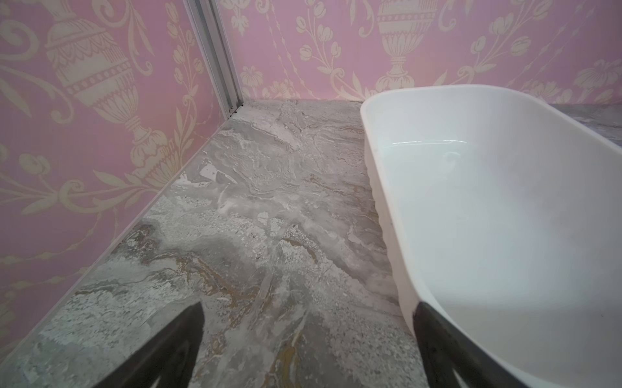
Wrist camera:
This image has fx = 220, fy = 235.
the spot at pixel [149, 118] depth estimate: 12.1 inches
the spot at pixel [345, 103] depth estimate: 14.9 inches
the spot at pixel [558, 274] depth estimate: 6.2 inches
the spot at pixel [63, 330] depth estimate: 6.4 inches
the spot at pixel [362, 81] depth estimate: 15.6 inches
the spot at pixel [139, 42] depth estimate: 11.2 inches
